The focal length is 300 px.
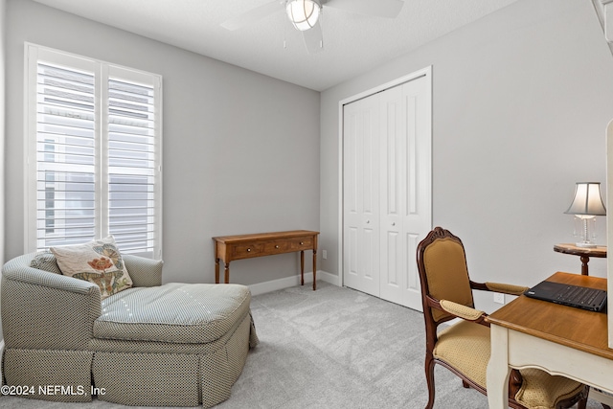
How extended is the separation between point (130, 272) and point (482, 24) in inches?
140

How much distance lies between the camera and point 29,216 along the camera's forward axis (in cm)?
231

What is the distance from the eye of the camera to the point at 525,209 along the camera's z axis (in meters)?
2.35

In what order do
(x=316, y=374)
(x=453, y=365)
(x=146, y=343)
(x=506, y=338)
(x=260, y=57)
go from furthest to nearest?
(x=260, y=57) > (x=316, y=374) > (x=146, y=343) > (x=453, y=365) > (x=506, y=338)

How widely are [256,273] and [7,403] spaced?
2273mm

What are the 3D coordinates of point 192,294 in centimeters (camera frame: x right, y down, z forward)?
(-78, 62, 205)

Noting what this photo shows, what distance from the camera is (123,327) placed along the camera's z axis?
1.66 m

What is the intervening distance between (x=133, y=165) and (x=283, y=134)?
5.94 ft

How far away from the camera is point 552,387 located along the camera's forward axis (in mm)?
1128

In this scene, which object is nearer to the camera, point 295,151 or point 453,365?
point 453,365

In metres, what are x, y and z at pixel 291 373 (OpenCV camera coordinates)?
(-0.10, 1.13, 2.01)

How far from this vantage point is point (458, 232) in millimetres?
2775

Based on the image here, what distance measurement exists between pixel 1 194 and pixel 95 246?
0.72 metres

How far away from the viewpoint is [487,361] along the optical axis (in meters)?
1.28

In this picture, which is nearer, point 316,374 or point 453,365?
point 453,365

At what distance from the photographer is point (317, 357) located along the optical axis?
2201mm

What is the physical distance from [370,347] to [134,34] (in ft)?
11.4

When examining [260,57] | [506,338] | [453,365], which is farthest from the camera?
[260,57]

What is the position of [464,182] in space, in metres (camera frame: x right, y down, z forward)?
(1.43, -0.20, 2.73)

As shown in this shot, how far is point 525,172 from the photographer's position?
2.35 meters

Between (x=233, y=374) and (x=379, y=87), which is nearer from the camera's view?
(x=233, y=374)

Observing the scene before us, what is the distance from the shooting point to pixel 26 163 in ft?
7.54

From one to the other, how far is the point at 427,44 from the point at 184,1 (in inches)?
88.7
